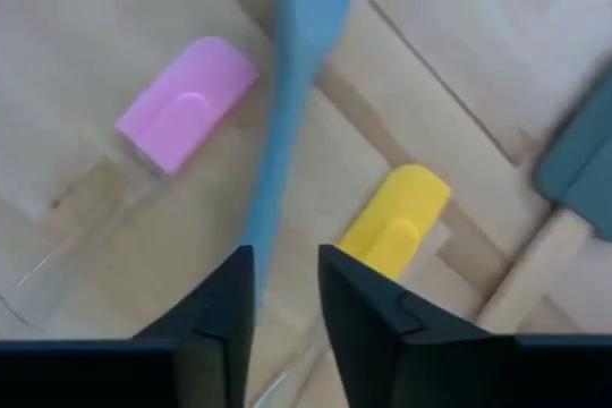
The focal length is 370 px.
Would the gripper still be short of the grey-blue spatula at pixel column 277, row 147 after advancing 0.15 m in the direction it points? No
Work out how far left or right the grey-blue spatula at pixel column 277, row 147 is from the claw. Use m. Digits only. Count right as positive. -0.002
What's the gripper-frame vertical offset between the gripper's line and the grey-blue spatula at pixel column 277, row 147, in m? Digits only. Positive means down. -0.021
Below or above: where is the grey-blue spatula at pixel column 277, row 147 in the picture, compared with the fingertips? Above
